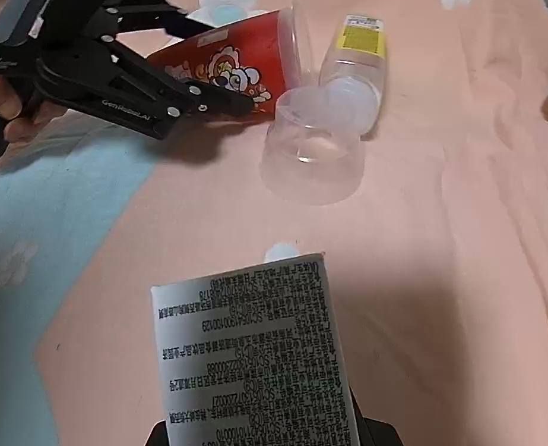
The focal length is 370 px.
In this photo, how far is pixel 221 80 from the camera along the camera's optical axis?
0.223 meters

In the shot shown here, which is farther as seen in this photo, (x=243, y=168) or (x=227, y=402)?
(x=243, y=168)

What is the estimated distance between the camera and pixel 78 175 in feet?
0.780

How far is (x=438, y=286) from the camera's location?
0.547ft

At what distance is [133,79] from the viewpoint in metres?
0.163

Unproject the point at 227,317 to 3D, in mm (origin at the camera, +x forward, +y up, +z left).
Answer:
(75, -20, 10)

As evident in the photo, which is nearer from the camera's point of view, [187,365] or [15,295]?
[187,365]

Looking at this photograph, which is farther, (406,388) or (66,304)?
(66,304)

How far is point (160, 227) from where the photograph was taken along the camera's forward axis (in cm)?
20.0

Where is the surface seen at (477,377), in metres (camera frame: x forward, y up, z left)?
(0.135, -0.065, -0.093)

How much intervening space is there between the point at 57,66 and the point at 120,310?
0.406 feet

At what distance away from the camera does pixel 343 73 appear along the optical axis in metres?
0.228

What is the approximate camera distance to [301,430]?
64 millimetres

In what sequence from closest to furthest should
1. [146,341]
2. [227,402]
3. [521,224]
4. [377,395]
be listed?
[227,402] → [377,395] → [146,341] → [521,224]

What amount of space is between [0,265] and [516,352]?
304 mm

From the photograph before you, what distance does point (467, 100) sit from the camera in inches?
11.30

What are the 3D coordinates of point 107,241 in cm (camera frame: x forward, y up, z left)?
(19.6, -0.7, 9.6)

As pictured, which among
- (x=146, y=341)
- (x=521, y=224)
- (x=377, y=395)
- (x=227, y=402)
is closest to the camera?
(x=227, y=402)

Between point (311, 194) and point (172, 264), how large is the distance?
8.8 cm

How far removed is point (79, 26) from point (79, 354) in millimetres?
163

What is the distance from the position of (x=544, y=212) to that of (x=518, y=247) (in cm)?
5.0

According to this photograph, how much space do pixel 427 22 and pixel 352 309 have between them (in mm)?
310

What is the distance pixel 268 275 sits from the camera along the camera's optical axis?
0.079 meters
